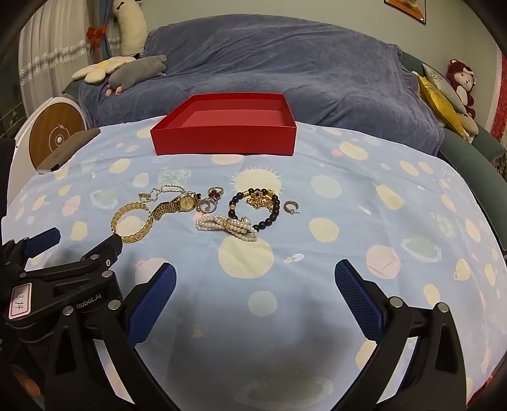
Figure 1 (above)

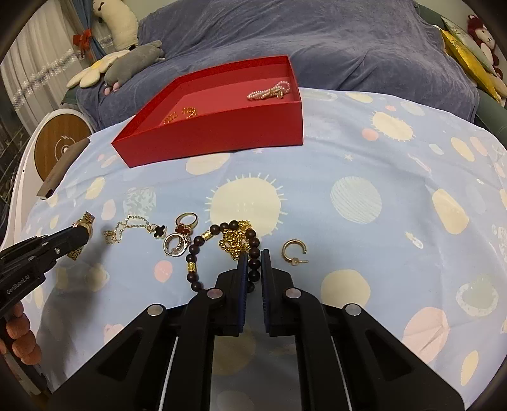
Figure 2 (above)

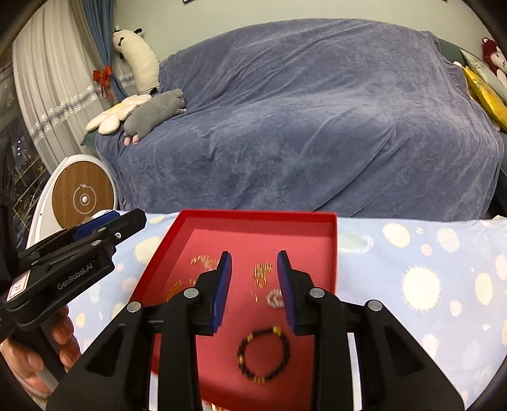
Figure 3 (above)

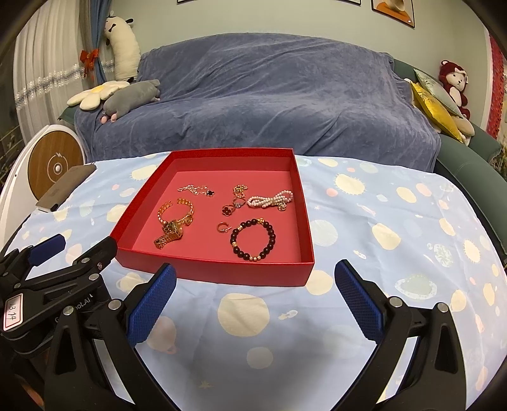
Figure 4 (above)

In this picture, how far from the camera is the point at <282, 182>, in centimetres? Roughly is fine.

35

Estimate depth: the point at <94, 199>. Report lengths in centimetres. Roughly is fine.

33

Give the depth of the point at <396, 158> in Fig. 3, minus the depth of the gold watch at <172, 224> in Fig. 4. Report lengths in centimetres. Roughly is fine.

27

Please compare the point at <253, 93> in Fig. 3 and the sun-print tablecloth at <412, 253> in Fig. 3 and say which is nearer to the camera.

sun-print tablecloth at <412, 253> in Fig. 3

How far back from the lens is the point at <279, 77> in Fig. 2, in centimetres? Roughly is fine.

32

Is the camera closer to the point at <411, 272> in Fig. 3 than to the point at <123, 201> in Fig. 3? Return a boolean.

true

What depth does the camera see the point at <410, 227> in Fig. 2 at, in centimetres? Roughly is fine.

12

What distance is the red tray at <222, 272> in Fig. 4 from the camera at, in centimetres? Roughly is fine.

19

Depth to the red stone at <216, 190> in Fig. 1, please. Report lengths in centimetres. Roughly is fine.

24

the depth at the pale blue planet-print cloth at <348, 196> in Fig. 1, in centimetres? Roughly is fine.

25

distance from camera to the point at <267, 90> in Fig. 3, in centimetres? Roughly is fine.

86

